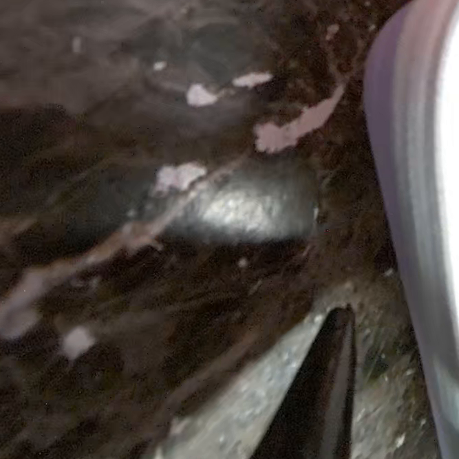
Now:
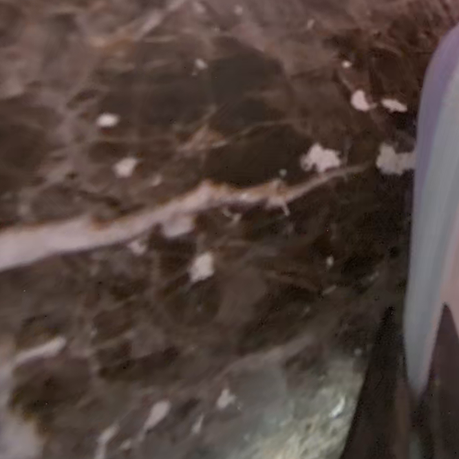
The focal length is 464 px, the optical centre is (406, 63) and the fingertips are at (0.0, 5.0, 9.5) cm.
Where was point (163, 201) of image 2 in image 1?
out of view
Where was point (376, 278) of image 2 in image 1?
[309, 250]
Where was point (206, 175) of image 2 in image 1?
[25, 263]
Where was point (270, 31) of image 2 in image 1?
[20, 78]
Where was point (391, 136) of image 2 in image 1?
[264, 113]
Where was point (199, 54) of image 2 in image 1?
out of view
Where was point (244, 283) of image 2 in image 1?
[142, 331]
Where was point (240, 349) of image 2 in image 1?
[171, 383]
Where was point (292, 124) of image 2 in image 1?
[115, 162]
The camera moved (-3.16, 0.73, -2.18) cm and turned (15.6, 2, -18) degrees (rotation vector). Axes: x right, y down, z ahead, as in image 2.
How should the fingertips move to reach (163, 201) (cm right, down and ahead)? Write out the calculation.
Same point in image 1: out of view, so can't triangulate
Depth ≈ 7.6 cm
Right of the camera ≈ -4.0 cm
Down from the camera ≈ 2.1 cm
Offset = (right, down, depth) - fingertips = (-4.0, 2.1, 7.6) - (0.0, 5.0, 9.5) = (-4.0, -2.9, -1.9) cm
Between the fingers? no
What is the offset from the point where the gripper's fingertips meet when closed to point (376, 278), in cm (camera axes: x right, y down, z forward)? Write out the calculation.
Same point in image 1: (309, 250)
Lens distortion: small
Corrected for the turn = (309, 250) rotated by (-15.6, -2, 18) degrees = (191, 368)
Shift in x = 191 - 376 = -185 px
Pixels from centre = 191 - 406 = -215 px
Depth = (focal length · move right - pixels from centre · move ahead) / shift = (464 · (-3.16) - (-215) · (-2.18)) / (-185) = (-1466.24 - 468.7) / (-185) = -1934.94 / (-185) = 10.5 cm
Right of the camera ≈ -0.7 cm
Down from the camera ≈ 4.6 cm
Offset = (right, down, depth) - fingertips = (-0.7, 4.6, 10.5) - (0.0, 5.0, 9.5) = (-0.7, -0.4, 1.0) cm
Between the fingers? maybe
